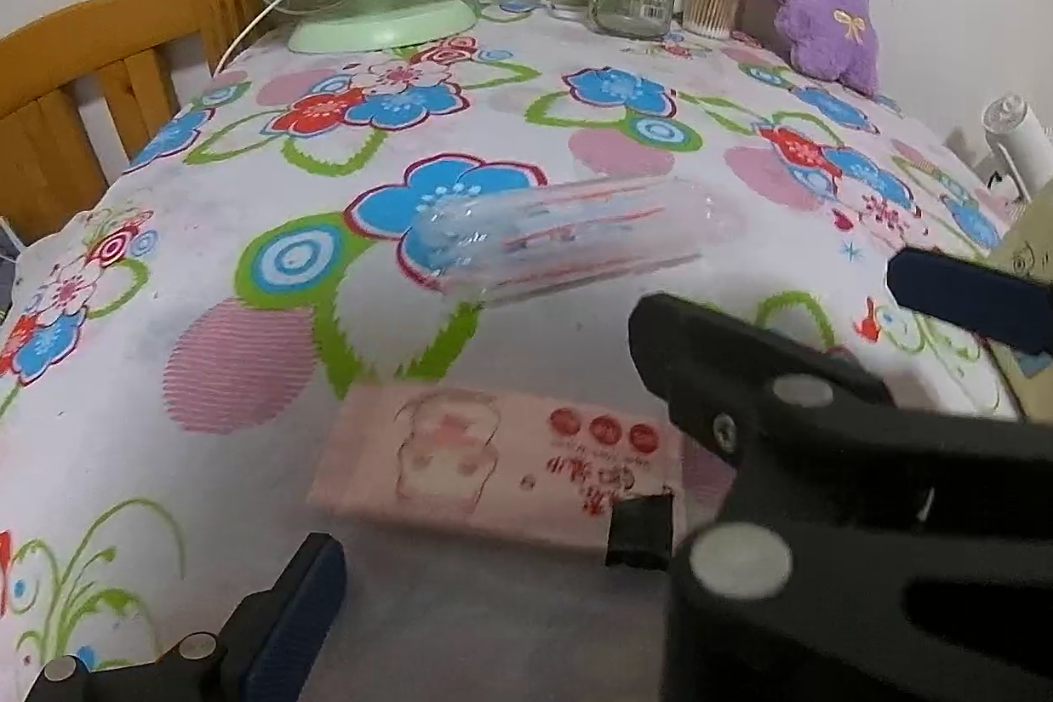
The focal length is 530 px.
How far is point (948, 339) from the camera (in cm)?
17.5
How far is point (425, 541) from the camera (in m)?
0.123
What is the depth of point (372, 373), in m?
0.152
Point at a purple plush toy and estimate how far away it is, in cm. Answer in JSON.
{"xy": [826, 6], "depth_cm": 33.8}
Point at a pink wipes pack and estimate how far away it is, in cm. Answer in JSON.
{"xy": [471, 459], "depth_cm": 13.3}
